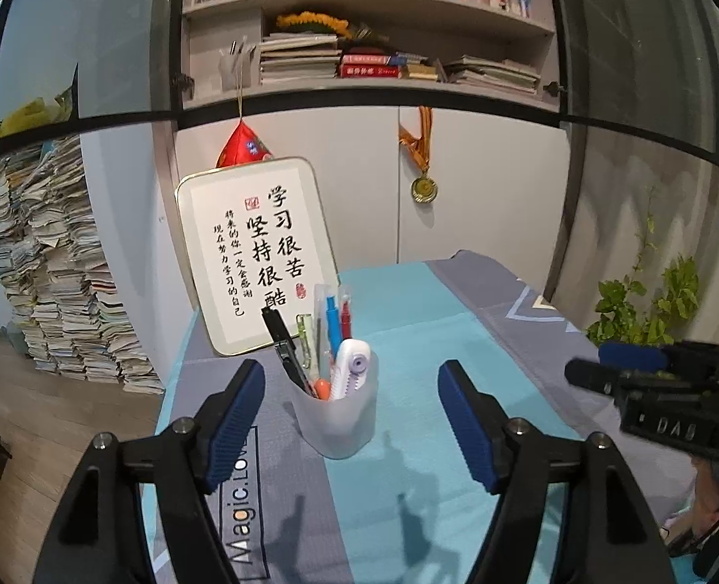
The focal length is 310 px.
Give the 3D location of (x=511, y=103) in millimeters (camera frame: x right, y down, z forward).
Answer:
(409, -499, 624)

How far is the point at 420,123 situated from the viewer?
612 mm

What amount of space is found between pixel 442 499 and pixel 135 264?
2.584ft

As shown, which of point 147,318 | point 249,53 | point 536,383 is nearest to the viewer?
point 536,383

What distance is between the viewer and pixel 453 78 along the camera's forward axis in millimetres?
701

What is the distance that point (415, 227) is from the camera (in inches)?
29.29

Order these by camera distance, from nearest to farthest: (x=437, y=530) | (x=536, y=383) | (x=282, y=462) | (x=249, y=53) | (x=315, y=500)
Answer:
(x=437, y=530)
(x=315, y=500)
(x=282, y=462)
(x=536, y=383)
(x=249, y=53)

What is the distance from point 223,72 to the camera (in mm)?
515

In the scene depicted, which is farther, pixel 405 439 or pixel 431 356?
pixel 431 356

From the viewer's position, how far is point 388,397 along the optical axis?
317mm

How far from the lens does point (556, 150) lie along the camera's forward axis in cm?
67.1

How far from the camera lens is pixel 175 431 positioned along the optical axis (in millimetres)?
67

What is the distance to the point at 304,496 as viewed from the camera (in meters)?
0.216

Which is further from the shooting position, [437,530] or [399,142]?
[399,142]

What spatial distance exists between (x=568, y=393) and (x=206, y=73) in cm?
95.1

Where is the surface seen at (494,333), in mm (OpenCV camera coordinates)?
(191, 59, 399)

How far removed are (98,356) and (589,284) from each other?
1.784 metres

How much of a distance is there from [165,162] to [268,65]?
1.080 feet

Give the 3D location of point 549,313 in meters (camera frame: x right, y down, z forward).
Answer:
(0.312, 0.036, 0.429)

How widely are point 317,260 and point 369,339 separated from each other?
12.8cm

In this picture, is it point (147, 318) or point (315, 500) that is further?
point (147, 318)

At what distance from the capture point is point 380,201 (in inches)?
27.44

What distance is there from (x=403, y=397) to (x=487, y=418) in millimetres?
249
